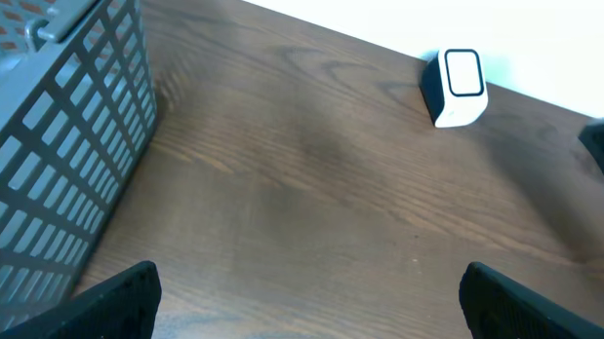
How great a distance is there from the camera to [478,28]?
0.55 m

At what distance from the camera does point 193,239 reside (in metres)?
0.42

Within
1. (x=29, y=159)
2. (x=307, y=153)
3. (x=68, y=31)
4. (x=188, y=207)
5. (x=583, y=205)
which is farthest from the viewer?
(x=583, y=205)

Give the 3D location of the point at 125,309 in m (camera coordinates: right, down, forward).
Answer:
(-0.046, 0.037, 0.083)

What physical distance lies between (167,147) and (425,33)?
0.49 m

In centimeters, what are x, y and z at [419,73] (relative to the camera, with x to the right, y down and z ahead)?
(22.9, -18.8, 61.4)

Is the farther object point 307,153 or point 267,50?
point 267,50

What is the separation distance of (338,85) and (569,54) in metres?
0.42

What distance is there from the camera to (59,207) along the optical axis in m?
0.27

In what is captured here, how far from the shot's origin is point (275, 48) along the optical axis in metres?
0.57

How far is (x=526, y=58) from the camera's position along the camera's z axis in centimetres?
57.7

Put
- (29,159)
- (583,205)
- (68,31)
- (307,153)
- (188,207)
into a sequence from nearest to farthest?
(68,31) → (29,159) → (188,207) → (307,153) → (583,205)

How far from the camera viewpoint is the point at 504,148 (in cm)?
57.9

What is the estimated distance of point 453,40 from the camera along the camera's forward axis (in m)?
0.58

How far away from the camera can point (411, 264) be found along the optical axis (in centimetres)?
45.9

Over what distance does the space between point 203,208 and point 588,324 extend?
424 millimetres

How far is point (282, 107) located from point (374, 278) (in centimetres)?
30.0

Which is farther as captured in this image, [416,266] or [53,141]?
[416,266]

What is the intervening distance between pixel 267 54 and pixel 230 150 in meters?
0.20

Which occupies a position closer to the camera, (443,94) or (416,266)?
(416,266)

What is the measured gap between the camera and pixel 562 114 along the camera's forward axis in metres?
0.64

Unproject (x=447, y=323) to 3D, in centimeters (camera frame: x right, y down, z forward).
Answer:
(20.2, 21.5, 43.4)

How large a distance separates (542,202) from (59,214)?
0.69 meters
